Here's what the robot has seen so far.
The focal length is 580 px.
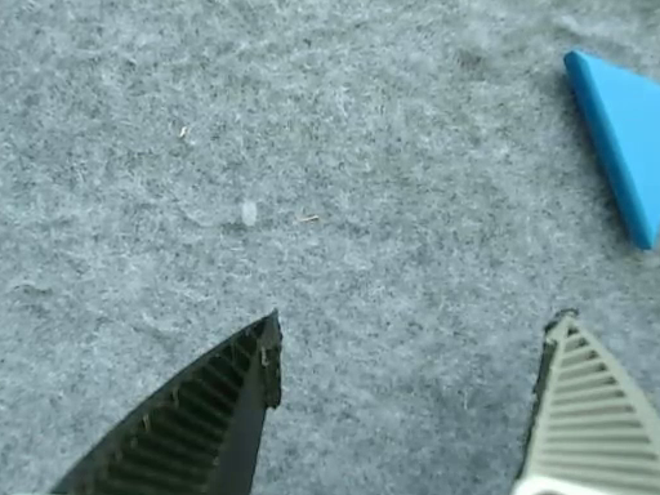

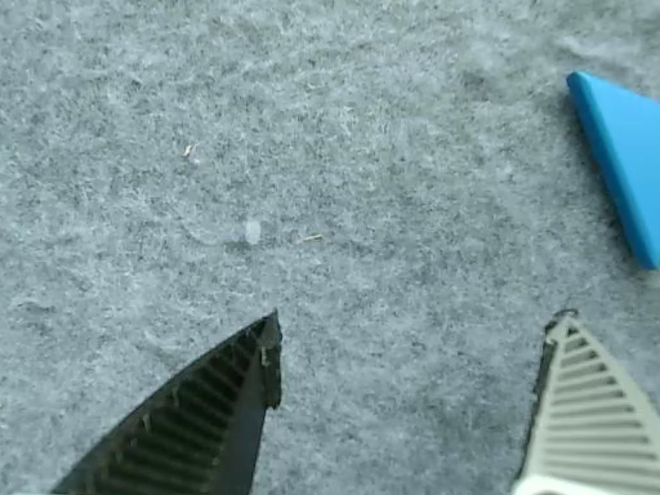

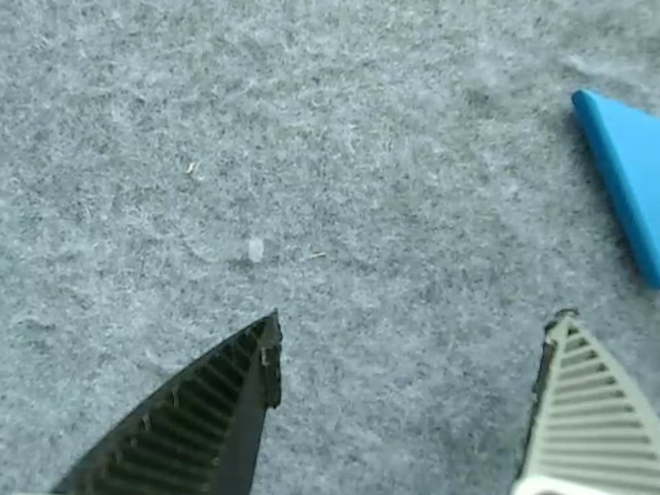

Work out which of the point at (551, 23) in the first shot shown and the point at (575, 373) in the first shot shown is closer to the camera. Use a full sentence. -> Comparing the point at (551, 23) in the first shot shown with the point at (575, 373) in the first shot shown, the nearer to the camera is the point at (575, 373) in the first shot shown.
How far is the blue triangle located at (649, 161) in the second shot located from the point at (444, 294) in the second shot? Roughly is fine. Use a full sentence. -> A straight line from the blue triangle located at (649, 161) in the second shot to the point at (444, 294) in the second shot would be 2 inches long.
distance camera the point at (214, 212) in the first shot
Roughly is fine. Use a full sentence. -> The point at (214, 212) in the first shot lies at roughly 6 inches from the camera.
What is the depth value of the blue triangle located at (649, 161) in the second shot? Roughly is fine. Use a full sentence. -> Seen from the camera, the blue triangle located at (649, 161) in the second shot lies at a depth of 5 inches.
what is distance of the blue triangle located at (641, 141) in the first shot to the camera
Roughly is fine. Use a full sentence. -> The blue triangle located at (641, 141) in the first shot lies at roughly 5 inches from the camera.
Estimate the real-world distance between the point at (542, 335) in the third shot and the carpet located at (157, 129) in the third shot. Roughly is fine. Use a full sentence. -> distance from the point at (542, 335) in the third shot to the carpet located at (157, 129) in the third shot is roughly 4 inches
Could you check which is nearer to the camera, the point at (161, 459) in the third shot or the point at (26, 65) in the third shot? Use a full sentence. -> In the comparison between the point at (161, 459) in the third shot and the point at (26, 65) in the third shot, the closer to the camera is the point at (161, 459) in the third shot.
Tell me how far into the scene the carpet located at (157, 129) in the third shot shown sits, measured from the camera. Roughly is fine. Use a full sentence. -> In camera coordinates, the carpet located at (157, 129) in the third shot shown has a depth of 6 inches.
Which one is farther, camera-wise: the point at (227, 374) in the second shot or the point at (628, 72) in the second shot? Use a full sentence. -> Comparing the point at (227, 374) in the second shot with the point at (628, 72) in the second shot, the object at greater depth is the point at (628, 72) in the second shot.
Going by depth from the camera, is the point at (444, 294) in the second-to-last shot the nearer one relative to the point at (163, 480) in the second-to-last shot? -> No.
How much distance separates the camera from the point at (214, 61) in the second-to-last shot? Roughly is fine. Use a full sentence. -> The depth of the point at (214, 61) in the second-to-last shot is 6 inches.
